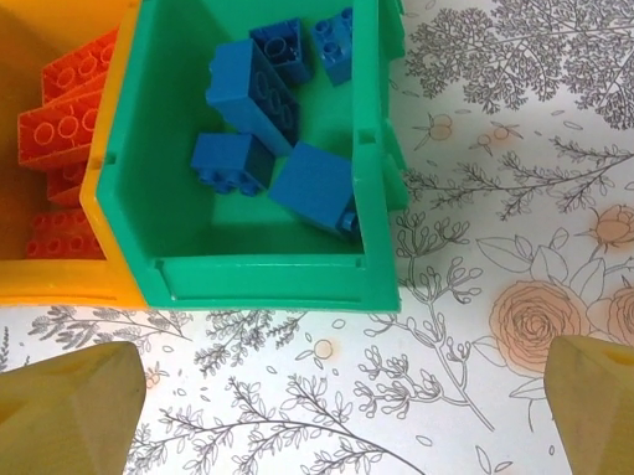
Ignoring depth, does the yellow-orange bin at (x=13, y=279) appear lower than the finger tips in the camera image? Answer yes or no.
no
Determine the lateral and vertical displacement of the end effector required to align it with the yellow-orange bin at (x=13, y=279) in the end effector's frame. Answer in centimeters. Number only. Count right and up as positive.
-16.9, -8.2
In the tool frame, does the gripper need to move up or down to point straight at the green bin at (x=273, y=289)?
down
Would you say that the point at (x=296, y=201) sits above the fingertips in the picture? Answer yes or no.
yes
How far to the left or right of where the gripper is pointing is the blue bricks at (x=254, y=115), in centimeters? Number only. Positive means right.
-4.0
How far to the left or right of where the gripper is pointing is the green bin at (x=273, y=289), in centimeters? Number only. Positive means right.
-2.9
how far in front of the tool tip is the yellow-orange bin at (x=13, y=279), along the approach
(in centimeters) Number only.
13.5
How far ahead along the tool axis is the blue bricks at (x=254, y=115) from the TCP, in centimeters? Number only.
15.2
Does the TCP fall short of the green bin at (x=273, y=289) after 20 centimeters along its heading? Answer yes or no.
no
